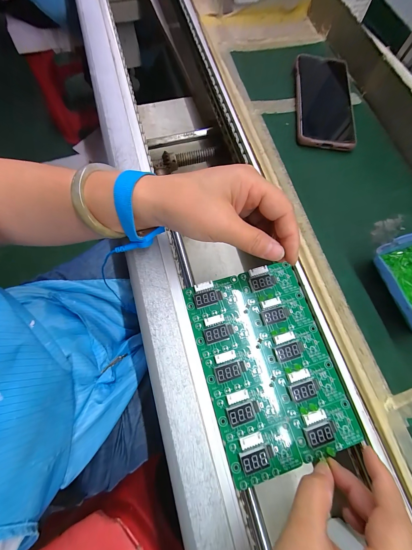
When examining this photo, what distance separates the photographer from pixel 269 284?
24.0 centimetres

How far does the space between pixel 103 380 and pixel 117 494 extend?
1.159ft

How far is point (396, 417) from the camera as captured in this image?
0.20 m

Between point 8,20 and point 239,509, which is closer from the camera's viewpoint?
point 239,509

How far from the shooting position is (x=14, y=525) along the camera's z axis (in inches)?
6.54

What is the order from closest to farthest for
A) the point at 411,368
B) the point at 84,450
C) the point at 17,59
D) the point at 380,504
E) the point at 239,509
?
the point at 380,504 < the point at 239,509 < the point at 411,368 < the point at 84,450 < the point at 17,59

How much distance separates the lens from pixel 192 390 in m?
0.20

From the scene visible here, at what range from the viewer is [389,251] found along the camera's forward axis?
0.24 metres

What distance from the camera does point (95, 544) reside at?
0.41 metres

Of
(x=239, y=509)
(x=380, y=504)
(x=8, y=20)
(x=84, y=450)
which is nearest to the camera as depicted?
(x=380, y=504)

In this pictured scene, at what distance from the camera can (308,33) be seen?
1.225 ft

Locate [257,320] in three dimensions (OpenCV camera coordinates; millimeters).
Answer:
(54, 48, 235)

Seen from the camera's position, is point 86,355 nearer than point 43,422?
No

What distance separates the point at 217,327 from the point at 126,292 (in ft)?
0.84

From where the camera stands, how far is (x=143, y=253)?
24.0 cm

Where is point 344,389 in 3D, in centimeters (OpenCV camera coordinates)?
(13.6, 11.2, 22.0)

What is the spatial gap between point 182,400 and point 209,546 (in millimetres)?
103

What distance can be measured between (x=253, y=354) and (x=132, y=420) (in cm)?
23.4

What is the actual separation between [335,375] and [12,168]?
1.245ft

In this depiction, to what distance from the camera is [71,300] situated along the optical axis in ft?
1.16

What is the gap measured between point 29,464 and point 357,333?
12.35 inches

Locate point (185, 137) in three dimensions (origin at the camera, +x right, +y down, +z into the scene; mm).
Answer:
(-37, -246, 402)

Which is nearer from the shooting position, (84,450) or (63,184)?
(63,184)
